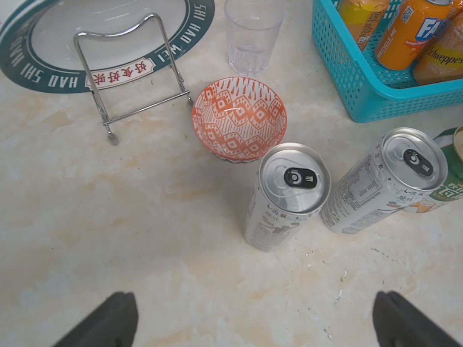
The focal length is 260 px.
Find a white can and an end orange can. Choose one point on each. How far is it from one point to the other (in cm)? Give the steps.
White can: at (291, 191), depth ≈ 18.5 cm
End orange can: at (422, 14), depth ≈ 35.8 cm
Difference across the image ≈ 29.4 cm
Depth difference = 35.8 - 18.5 = 17.3 cm
Straight-line distance = √(difference across the image² + depth difference²) = √(29.4² + 17.3²) = 34.1 cm
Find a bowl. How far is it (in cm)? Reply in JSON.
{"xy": [239, 115], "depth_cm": 35.9}
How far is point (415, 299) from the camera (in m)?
0.29
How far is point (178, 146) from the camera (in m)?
0.34
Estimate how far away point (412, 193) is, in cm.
19.9
